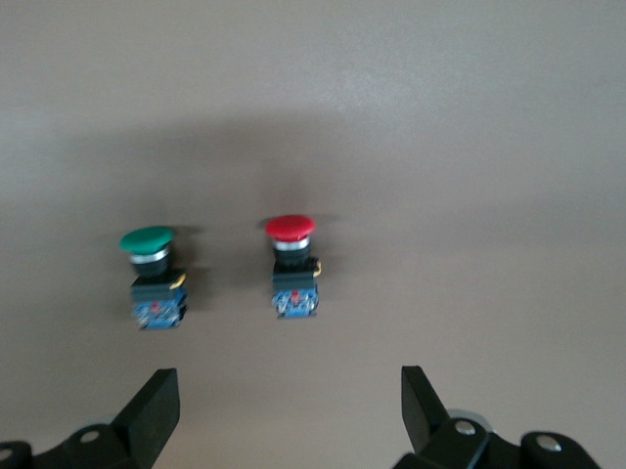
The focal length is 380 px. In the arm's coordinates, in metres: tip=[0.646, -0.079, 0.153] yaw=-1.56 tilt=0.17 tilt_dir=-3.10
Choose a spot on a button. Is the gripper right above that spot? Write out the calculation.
Button: at (291, 256)
Where the gripper would land: (298, 261)
Error right in the picture ≈ -0.005 m
Error up in the picture ≈ 0.004 m
Picture right, in the arm's axes = (cos(yaw), sin(yaw)) = (cos(-1.56), sin(-1.56)) = (0.011, -1.000)
Picture up, in the arm's axes = (-sin(yaw), cos(yaw)) = (1.000, 0.011)
Move = error right × picture right + error up × picture up = -0.005 × (0.011, -1.000) + 0.004 × (1.000, 0.011) = (0.004, 0.005) m
Target = tip + move = (0.646, -0.079) + (0.004, 0.005) = (0.650, -0.074) m
Length of the move = √(0.004² + 0.005²) = 0.006 m
Lined up (within 0.02 m)? 0.006 < 0.02, so yes
